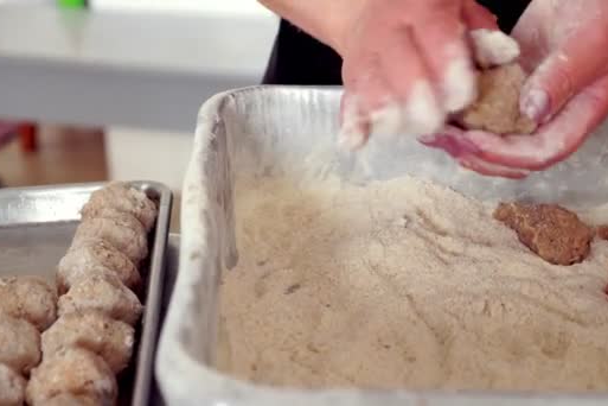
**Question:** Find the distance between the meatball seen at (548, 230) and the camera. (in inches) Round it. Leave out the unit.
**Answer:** 28

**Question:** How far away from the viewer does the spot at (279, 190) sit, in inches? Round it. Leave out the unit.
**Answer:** 30

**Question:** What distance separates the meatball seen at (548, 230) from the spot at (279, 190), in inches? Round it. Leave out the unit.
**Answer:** 6

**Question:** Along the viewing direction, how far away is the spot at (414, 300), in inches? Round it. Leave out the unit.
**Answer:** 26

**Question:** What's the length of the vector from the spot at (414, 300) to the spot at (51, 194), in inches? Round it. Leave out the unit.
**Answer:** 10

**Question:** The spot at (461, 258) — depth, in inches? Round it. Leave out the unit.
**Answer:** 28

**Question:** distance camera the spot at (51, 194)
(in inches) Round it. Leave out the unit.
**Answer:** 30

